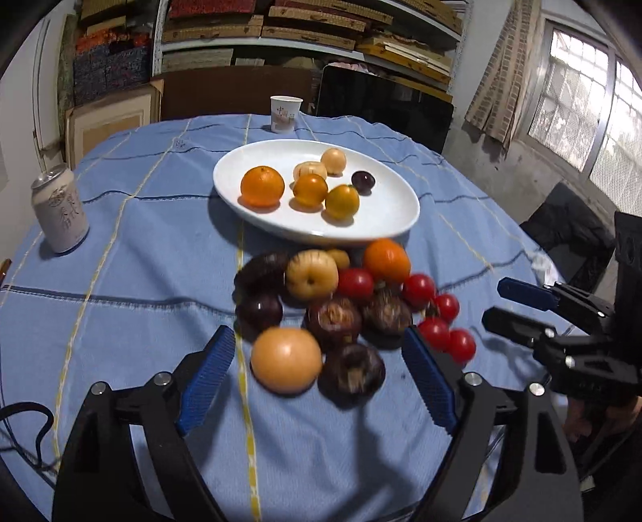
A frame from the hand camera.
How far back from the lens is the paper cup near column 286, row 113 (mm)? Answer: 460 millimetres
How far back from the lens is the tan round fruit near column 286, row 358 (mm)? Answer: 134 millimetres
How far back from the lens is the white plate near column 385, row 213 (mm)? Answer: 302 millimetres
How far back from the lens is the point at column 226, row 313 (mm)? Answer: 173 millimetres
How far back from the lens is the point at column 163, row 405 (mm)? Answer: 56 millimetres
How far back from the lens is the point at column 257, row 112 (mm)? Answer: 1122 millimetres
